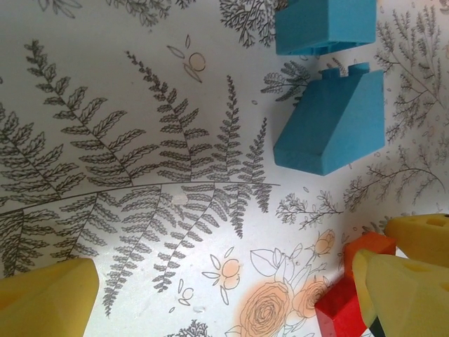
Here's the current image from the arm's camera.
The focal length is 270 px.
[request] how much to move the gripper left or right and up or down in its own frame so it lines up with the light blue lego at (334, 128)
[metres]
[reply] 0.045 m to the right, then 0.036 m up
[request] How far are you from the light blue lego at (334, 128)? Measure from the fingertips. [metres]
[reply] about 0.073 m
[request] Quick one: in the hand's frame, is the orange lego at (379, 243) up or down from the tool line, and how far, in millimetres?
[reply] 56 mm down
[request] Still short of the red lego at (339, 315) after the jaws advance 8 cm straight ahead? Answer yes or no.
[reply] no
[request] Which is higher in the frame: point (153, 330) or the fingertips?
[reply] the fingertips
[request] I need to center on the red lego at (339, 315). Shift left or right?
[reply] right
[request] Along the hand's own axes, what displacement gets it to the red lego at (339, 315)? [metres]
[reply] 0.070 m to the right, then 0.089 m down, then 0.047 m forward
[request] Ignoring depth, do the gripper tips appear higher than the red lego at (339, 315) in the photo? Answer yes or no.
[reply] yes
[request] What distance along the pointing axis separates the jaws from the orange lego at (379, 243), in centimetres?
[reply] about 7.7 cm
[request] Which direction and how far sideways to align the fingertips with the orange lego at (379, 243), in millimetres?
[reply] 103 mm to the right
